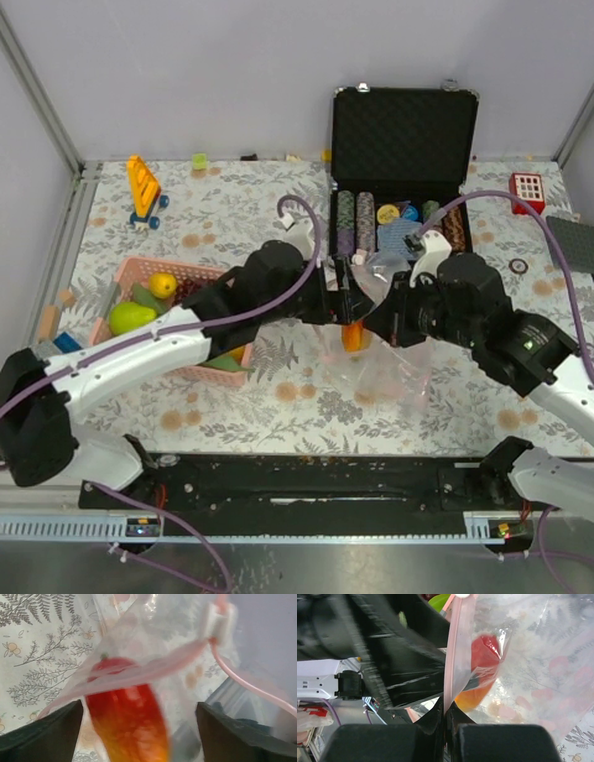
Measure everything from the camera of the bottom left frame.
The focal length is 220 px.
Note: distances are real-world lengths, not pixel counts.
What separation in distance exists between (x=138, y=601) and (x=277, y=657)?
1.457 ft

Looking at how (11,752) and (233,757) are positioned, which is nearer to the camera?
(11,752)

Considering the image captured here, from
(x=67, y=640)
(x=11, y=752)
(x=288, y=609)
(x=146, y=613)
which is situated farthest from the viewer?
(x=288, y=609)

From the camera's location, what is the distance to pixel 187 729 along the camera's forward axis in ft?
1.583

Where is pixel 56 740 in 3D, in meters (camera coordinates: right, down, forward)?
(-0.044, 0.030, 0.104)

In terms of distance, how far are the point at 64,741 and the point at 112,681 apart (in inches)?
2.07

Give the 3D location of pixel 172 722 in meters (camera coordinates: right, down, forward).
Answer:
(0.048, 0.090, 0.456)

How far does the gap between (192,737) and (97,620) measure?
0.311 m

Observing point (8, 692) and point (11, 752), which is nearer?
point (11, 752)

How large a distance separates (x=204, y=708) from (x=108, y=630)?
27.9 centimetres

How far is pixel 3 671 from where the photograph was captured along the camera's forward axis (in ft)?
0.882

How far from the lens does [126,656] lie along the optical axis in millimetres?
392

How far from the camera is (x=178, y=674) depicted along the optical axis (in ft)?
1.574

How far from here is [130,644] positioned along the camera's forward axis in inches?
15.79

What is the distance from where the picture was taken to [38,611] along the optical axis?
0.989ft

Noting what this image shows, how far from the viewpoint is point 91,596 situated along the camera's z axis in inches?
14.03

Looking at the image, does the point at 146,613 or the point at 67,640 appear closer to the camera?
the point at 67,640

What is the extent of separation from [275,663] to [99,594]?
53.2cm

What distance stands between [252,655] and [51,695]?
58.5cm

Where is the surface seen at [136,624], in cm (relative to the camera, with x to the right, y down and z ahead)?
(-2.4, -10.0, 41.4)

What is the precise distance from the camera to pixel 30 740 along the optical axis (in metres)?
0.081

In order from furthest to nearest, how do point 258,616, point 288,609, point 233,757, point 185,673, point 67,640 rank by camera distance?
point 258,616 > point 288,609 > point 185,673 > point 67,640 > point 233,757

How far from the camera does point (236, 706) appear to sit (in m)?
0.618
